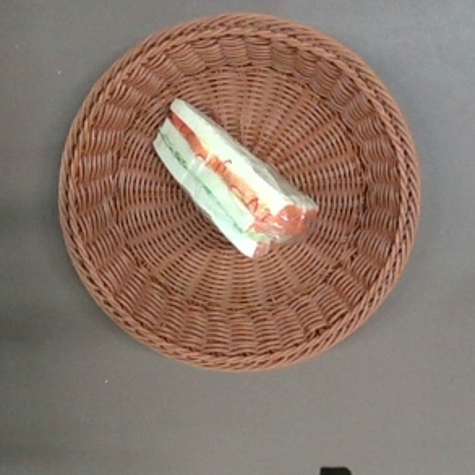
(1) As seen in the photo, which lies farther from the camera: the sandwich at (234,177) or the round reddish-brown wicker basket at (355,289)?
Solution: the round reddish-brown wicker basket
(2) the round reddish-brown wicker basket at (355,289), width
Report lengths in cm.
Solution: 29.3 centimetres
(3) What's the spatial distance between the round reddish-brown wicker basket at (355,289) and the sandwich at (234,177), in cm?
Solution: 15.9 centimetres
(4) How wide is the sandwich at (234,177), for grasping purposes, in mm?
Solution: 57 millimetres
